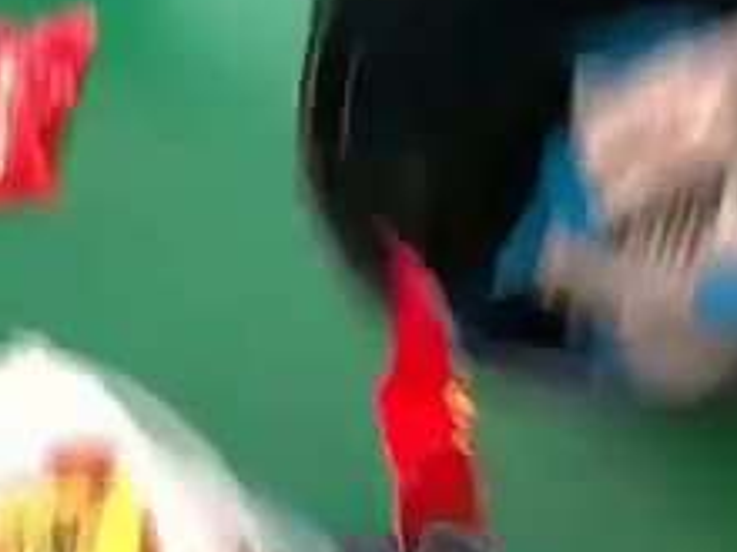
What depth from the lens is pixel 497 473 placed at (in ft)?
1.045

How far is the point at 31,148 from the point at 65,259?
0.180 ft

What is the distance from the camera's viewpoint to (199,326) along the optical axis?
15.34 inches

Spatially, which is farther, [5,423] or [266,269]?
[266,269]

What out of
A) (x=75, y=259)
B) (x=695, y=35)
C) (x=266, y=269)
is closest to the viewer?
(x=695, y=35)

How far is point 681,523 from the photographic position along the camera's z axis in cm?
28.9

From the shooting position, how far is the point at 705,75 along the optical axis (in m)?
0.264

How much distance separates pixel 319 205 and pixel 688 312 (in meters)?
0.092

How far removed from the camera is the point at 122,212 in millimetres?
427

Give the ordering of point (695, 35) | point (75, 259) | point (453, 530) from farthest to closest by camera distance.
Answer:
point (75, 259)
point (695, 35)
point (453, 530)

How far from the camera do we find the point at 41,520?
27.5 centimetres

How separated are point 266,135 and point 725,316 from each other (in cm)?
20.5

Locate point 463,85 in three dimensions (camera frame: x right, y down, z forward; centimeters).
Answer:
(2.4, -4.9, 29.0)

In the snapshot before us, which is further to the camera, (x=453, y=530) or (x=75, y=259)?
(x=75, y=259)

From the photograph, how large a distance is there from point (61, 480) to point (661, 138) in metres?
0.178

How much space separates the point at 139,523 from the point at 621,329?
0.427 ft

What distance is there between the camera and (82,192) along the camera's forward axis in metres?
0.443

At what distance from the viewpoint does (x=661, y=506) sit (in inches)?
11.54

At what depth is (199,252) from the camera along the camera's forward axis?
15.84 inches

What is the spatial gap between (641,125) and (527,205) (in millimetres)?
42

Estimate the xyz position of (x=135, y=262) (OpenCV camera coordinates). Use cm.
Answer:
(-9.0, -0.4, 41.6)

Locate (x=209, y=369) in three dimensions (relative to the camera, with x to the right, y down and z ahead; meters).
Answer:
(-0.057, 0.034, 0.382)
